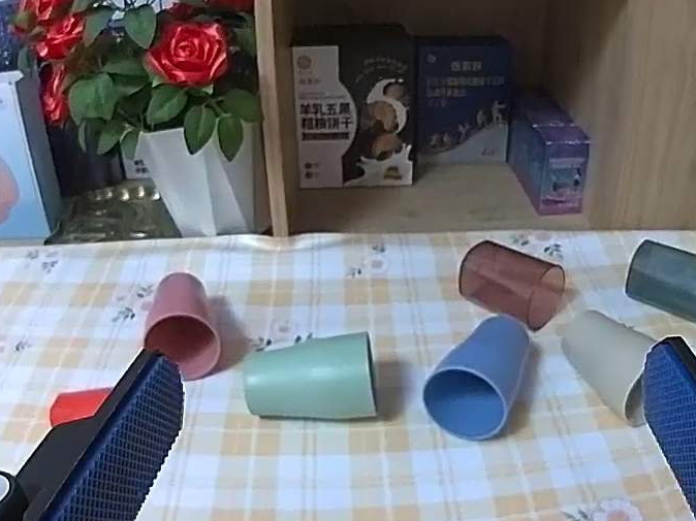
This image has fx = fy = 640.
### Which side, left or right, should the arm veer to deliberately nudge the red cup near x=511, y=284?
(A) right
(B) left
A

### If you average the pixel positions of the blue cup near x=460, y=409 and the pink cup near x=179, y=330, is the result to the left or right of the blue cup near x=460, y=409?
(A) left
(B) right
A

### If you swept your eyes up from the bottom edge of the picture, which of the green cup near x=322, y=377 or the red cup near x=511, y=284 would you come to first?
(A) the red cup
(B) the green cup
B

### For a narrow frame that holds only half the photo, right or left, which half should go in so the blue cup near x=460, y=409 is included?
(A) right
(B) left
A

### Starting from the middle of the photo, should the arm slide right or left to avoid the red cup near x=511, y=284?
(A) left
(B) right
A

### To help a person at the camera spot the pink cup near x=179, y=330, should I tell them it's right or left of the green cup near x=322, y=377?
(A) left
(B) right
A

